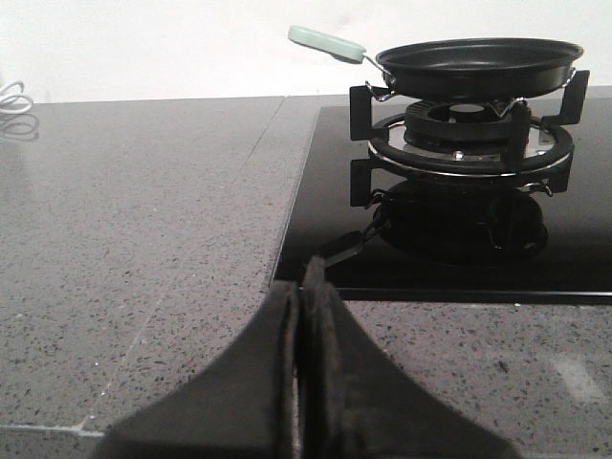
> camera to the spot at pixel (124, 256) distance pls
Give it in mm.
about 302 mm
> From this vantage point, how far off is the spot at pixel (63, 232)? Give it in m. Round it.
about 0.34 m
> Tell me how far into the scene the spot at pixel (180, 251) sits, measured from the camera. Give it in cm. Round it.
about 30 cm
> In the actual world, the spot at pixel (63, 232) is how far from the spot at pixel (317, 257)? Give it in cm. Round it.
about 19 cm
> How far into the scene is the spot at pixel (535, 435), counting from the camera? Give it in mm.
about 171 mm
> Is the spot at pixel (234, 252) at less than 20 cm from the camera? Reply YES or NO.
NO
